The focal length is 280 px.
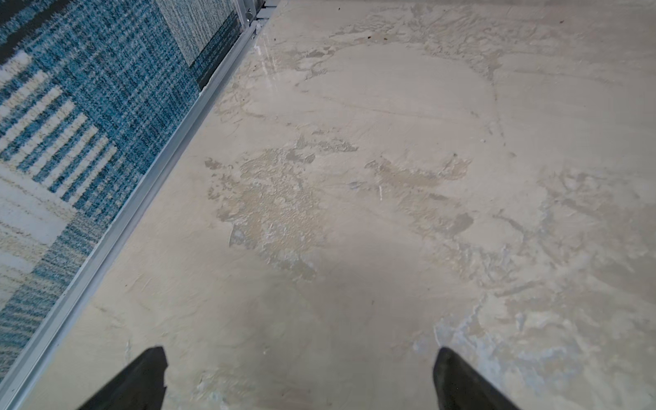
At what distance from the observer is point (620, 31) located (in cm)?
27.2

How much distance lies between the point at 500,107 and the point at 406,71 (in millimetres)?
85

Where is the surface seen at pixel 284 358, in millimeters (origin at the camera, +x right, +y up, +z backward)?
(-27, -84, -160)

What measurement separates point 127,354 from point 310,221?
0.476ft

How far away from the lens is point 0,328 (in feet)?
0.64

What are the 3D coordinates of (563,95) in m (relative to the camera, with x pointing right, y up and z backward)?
(0.184, 0.081, -0.242)

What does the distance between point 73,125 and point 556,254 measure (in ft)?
1.23

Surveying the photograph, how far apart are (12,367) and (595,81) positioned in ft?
1.74

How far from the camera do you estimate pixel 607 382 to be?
150 millimetres

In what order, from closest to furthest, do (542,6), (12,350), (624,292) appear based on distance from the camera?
(624,292)
(12,350)
(542,6)

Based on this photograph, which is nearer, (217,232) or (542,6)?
(217,232)

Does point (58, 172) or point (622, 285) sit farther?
point (58, 172)

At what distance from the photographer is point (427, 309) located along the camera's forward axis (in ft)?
0.56

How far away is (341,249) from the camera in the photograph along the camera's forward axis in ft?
0.63

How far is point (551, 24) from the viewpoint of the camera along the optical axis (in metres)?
0.29

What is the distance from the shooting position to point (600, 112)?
9.07 inches

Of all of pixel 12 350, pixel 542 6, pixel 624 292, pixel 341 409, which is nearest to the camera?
pixel 341 409

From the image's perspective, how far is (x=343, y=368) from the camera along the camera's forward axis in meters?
0.16

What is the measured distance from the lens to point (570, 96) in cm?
24.1

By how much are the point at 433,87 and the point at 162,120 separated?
30.0 centimetres

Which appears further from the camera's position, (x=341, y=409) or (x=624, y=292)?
(x=624, y=292)

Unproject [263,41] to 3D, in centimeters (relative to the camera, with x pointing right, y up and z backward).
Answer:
(-8.0, 18.5, -32.8)

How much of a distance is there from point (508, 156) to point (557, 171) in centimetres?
3.0
